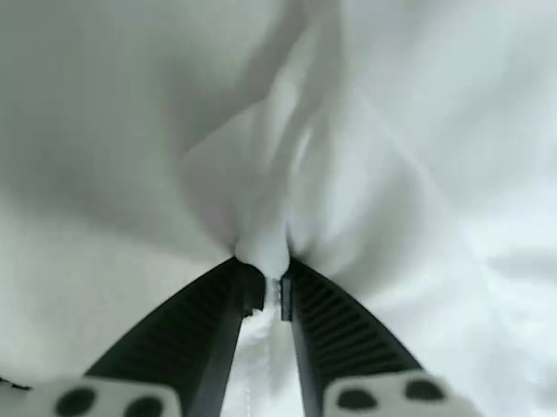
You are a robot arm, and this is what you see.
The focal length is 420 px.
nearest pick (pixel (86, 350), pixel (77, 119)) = Pixel (77, 119).
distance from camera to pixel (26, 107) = 3.6 inches.
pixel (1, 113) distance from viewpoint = 3.7 inches.
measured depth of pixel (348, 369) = 3.4 inches.
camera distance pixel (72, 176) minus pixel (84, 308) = -1.0 inches.
